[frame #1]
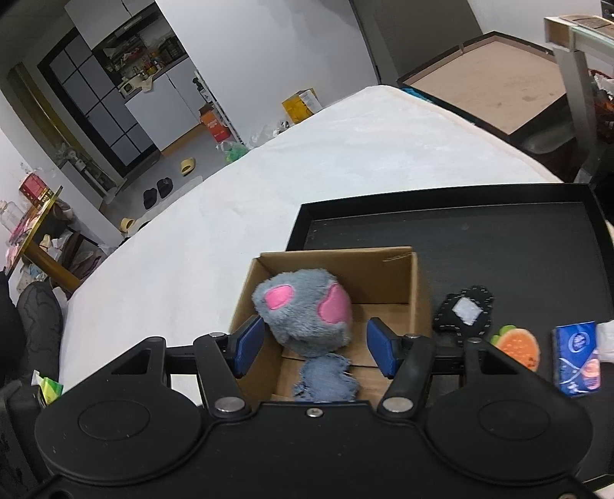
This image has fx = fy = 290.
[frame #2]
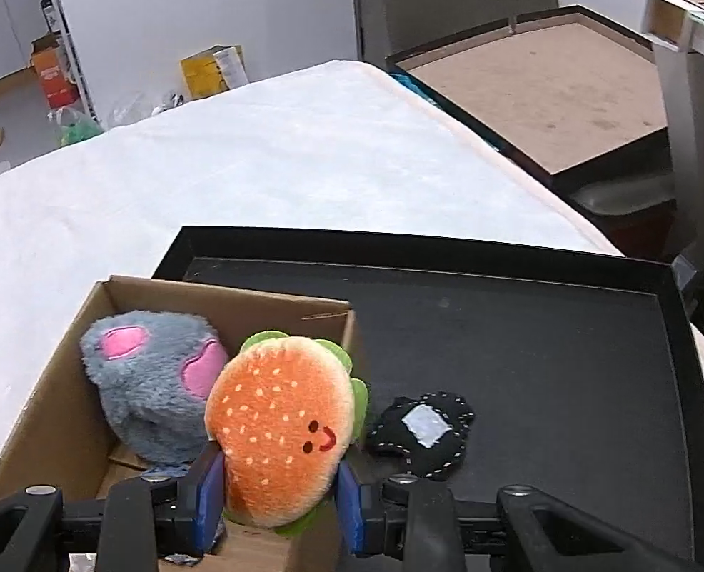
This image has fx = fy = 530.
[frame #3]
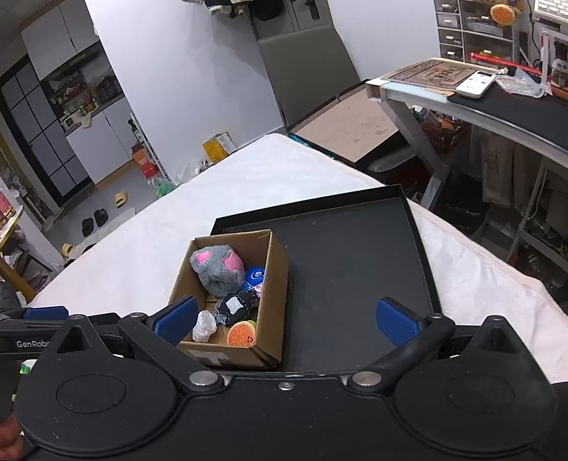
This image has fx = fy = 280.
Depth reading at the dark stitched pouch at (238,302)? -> 42.4 cm
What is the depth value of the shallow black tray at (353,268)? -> 46.7 cm
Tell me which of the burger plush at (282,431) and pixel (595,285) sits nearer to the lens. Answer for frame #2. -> the burger plush at (282,431)
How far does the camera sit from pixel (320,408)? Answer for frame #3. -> 4.8 cm
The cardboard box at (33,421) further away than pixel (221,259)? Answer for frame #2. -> no
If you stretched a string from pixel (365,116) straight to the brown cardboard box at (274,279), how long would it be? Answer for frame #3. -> 67.9 cm
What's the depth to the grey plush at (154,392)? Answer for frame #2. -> 25.2 cm
